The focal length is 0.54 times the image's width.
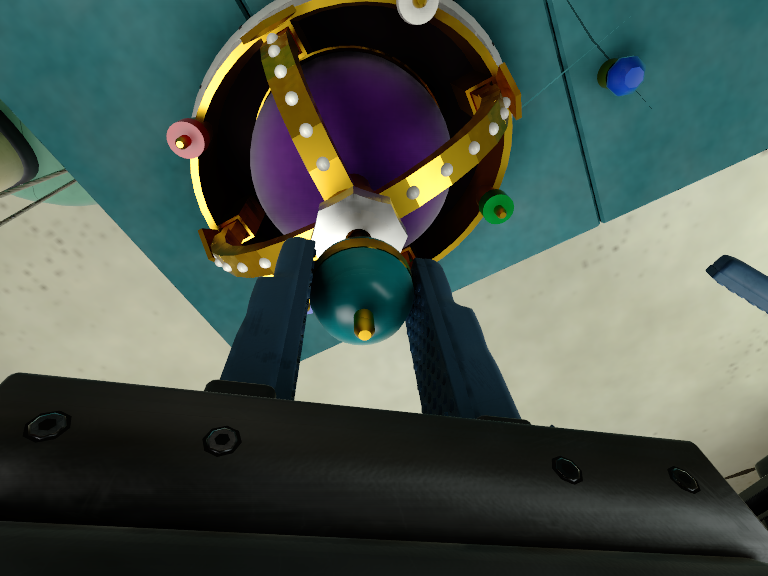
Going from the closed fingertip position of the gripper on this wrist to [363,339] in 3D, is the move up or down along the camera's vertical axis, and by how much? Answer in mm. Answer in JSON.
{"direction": "down", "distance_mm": 20}

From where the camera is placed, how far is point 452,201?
31.4cm

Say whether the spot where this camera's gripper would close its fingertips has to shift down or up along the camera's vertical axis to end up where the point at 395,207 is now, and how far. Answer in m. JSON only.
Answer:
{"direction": "up", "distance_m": 0.028}

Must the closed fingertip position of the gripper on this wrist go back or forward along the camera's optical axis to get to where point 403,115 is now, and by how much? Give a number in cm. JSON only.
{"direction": "forward", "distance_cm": 6.2}

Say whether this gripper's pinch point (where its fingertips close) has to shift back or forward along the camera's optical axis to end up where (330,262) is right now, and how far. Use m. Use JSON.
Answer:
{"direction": "back", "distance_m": 0.023}

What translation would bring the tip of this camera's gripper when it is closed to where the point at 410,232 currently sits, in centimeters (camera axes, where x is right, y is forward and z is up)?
(2.4, 9.7, 2.7)

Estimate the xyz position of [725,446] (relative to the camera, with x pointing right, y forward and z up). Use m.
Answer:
(1.495, 1.863, -0.694)

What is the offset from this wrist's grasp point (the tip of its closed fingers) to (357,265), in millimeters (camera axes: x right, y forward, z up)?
(0, -27, 1)

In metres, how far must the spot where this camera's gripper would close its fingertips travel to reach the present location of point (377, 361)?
1.343

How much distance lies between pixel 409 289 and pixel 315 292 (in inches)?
1.15

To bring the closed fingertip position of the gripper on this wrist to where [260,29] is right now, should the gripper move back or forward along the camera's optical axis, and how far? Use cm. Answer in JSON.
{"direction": "forward", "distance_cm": 4.2}

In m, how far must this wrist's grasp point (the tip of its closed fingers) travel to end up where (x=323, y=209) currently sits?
0.032

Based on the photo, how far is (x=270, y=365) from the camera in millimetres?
87

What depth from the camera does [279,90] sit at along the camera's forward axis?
17.8cm

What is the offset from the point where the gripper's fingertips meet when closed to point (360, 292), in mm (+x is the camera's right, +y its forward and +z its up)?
(1, -28, -7)

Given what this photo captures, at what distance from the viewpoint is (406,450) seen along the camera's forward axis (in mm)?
61

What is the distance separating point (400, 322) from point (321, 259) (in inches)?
1.26

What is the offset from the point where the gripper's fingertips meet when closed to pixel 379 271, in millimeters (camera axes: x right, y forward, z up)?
(7, -27, -1)

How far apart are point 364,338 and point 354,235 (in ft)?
0.201

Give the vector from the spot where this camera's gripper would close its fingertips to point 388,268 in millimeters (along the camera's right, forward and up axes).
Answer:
(10, -25, 0)
